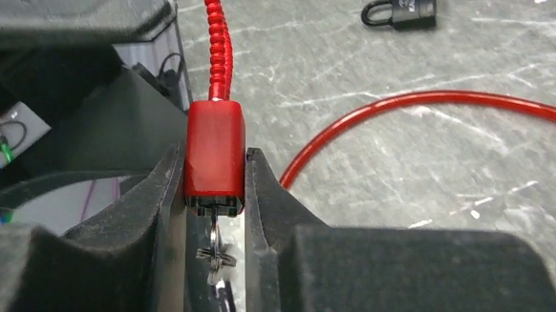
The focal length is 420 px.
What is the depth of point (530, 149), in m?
0.389
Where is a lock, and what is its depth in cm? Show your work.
Pixel: (412, 1)
Edges: (362, 10), (436, 4)
Apparent size = sqrt((436 - 362)^2 + (10 - 4)^2) = 74 px
Real size: about 8.9 cm
Distance = focal length * real size / apparent size = 420 * 8.9 / 74 = 50.5 cm
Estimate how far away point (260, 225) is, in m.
0.079
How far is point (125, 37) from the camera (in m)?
0.102
